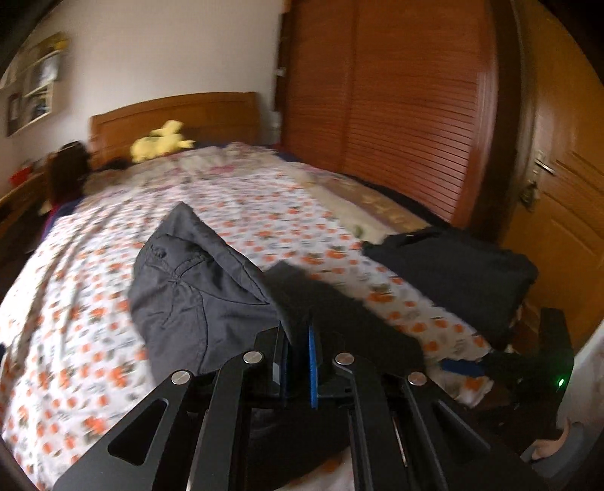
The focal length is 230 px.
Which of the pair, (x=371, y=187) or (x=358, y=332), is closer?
(x=358, y=332)

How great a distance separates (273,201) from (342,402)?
784 mm

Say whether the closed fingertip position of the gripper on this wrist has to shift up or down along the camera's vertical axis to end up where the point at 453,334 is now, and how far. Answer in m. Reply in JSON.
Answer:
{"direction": "down", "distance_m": 0.095}

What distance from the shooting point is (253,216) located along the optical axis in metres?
0.70

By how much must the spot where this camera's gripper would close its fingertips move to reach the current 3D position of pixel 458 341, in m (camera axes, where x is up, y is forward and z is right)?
(-0.104, 0.159, 0.252)

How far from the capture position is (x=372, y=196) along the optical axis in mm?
765

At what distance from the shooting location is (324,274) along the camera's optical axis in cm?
48.7

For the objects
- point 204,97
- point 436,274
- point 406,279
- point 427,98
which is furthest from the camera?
point 204,97

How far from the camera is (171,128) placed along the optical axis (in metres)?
1.33

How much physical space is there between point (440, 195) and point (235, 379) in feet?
2.82

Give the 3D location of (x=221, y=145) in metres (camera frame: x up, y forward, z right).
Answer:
(0.821, 1.550, -0.598)

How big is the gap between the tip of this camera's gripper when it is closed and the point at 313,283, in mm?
272

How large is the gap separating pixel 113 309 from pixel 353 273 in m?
0.51

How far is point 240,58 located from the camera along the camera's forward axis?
1426 mm

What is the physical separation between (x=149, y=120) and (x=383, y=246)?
1.89 m

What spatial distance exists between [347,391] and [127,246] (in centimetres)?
68.8

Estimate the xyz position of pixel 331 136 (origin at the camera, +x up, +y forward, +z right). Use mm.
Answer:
(646, 1159, 169)

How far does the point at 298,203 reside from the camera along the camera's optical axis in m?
0.77

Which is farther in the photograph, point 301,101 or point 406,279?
point 301,101

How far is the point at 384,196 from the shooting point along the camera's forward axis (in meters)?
0.77

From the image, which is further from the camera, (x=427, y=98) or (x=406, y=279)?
(x=427, y=98)

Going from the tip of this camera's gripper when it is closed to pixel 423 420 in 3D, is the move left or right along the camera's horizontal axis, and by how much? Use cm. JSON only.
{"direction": "right", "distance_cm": 3.4}

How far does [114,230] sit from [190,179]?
529 mm

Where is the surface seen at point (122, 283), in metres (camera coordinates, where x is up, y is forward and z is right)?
(-0.065, 0.411, -0.403)

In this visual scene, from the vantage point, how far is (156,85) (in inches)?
48.31

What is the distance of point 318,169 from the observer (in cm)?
99.8

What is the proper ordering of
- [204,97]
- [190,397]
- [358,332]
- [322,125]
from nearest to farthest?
[190,397], [358,332], [322,125], [204,97]
